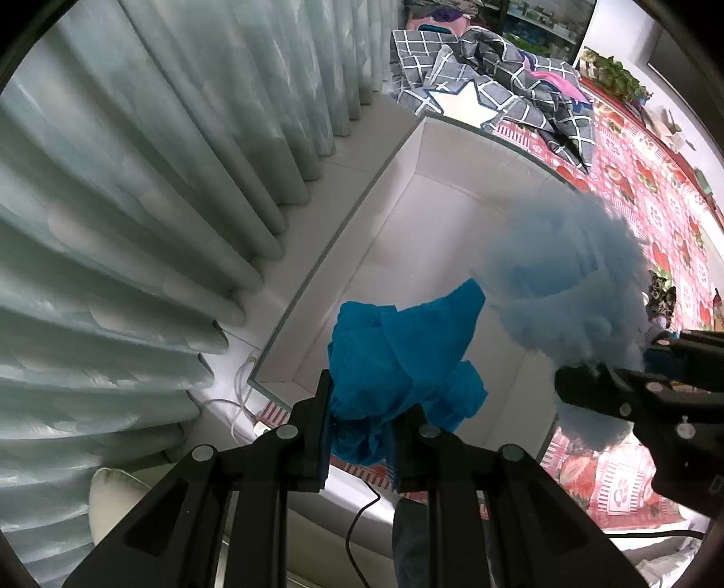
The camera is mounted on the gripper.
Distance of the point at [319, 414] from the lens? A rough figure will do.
83 mm.
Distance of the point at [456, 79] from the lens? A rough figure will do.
303 mm.
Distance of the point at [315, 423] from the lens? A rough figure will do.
80 mm.
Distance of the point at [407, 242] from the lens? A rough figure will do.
284 mm.
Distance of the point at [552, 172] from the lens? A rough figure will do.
194 mm.
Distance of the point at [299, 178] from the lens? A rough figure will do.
819 mm.
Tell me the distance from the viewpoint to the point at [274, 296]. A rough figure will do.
875 mm.
